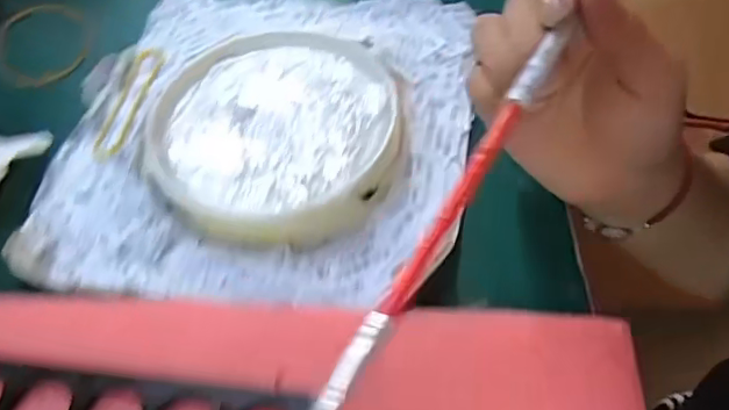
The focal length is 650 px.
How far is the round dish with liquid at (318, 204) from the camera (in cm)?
32.4
